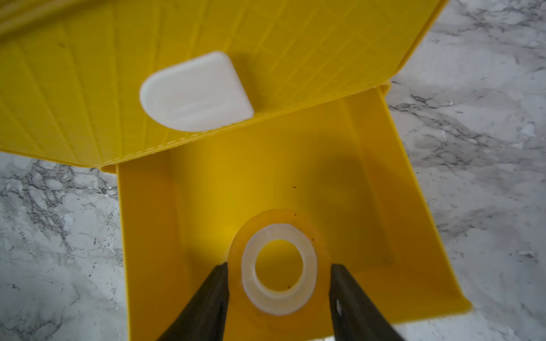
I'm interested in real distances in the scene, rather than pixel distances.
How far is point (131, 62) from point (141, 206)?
115 millimetres

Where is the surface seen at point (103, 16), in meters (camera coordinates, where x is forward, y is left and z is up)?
(0.047, 0.042, 0.035)

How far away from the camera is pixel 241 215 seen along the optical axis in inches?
6.86

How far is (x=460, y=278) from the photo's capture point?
0.472ft

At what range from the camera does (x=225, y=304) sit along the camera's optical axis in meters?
0.09

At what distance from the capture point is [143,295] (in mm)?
124

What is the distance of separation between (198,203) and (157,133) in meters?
0.10

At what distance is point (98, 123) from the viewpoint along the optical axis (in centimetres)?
8.0

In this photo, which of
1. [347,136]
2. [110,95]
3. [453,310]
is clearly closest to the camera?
[110,95]

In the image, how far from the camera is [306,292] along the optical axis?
0.279 feet

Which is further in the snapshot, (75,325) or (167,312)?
(75,325)

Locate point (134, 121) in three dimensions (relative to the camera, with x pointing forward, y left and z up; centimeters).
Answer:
(8.4, 6.1, 2.0)

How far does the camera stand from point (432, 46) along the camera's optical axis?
183 millimetres

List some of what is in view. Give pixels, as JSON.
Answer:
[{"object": "tinted tape ring", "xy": [277, 301]}]

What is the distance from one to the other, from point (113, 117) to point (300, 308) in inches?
4.31

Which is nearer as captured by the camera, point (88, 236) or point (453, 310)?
point (453, 310)

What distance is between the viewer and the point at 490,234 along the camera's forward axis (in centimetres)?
14.6

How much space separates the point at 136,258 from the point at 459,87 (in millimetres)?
290
